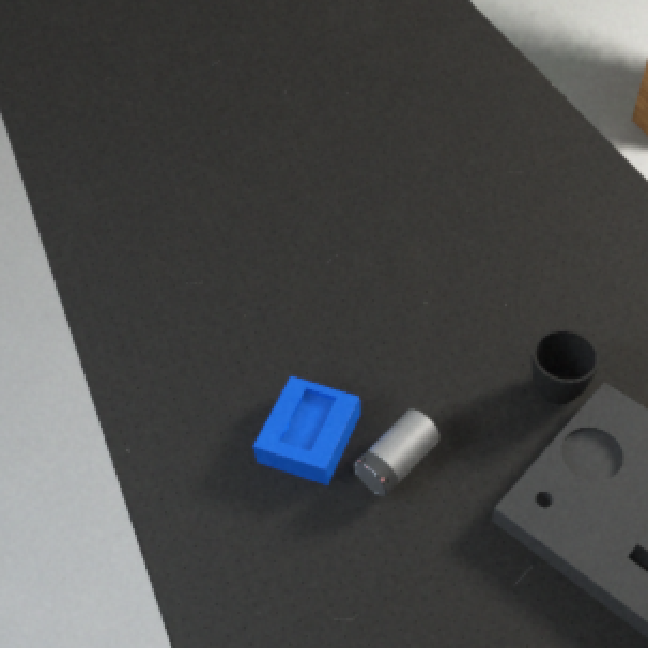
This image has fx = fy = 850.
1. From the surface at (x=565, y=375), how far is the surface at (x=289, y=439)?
~0.230 m
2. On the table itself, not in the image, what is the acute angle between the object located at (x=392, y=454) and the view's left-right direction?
~46 degrees
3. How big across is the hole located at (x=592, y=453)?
~0.046 m
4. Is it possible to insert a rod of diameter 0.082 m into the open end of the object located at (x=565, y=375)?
no
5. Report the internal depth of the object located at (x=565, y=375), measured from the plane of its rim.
~0.043 m
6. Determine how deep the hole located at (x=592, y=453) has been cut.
~0.005 m
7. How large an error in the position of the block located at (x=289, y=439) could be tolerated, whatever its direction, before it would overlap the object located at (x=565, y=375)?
~0.136 m
